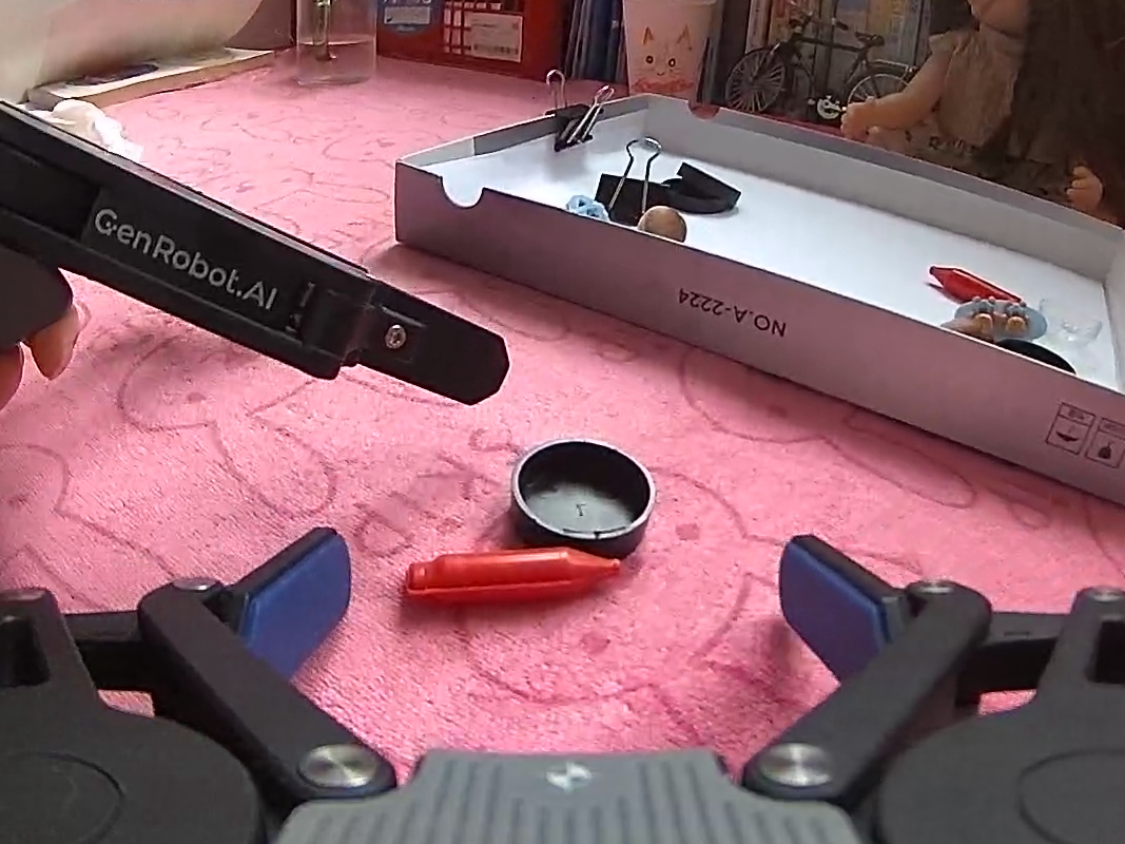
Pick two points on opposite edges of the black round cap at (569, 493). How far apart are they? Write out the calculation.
True span ~ 3.3 cm
Edges: (511, 484), (651, 507)
Apparent span = sqrt((651 - 511)**2 + (507 - 484)**2) = 142 px
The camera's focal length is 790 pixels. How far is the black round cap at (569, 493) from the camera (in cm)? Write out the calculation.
Depth = focal length * true span / apparent span = 790 * 3.3 / 142 = 18.4 cm
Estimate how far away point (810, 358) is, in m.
0.24
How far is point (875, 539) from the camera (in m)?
0.19
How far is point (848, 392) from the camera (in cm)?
23.6
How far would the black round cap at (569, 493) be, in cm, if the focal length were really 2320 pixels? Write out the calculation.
Depth = focal length * true span / apparent span = 2320 * 3.3 / 142 = 53.9 cm
